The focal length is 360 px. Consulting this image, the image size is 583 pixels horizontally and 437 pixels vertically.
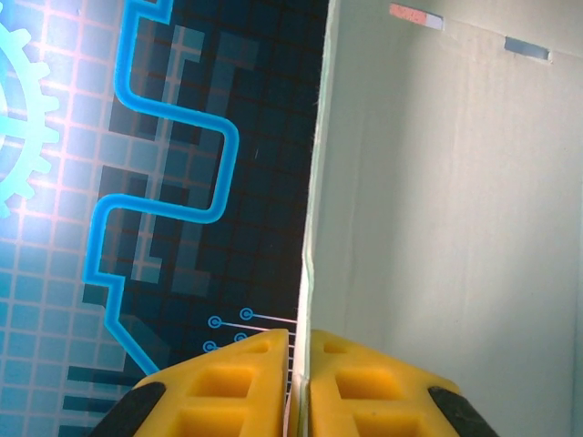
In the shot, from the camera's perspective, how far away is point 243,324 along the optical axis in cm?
48.0

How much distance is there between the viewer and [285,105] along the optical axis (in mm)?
435

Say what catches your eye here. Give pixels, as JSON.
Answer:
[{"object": "pale panel", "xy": [446, 228]}]

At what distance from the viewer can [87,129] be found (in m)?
0.407

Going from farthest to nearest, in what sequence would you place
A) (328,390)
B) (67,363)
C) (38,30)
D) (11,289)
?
(67,363), (11,289), (38,30), (328,390)

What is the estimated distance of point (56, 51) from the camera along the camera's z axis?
387 millimetres

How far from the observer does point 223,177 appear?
0.440 meters

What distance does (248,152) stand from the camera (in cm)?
43.8

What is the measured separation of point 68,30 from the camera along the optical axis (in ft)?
1.262

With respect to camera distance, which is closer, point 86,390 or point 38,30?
point 38,30

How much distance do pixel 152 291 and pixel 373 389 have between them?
434mm

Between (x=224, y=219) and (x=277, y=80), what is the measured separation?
0.183 m

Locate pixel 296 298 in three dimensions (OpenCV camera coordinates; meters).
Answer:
(0.007, 0.109, 0.484)

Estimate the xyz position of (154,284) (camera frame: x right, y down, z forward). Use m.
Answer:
(-0.175, 0.085, 0.453)

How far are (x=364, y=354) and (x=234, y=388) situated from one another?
0.028 m

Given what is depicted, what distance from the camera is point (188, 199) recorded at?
17.26 inches

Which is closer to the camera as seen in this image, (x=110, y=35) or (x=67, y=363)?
(x=110, y=35)

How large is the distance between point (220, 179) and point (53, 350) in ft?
1.013
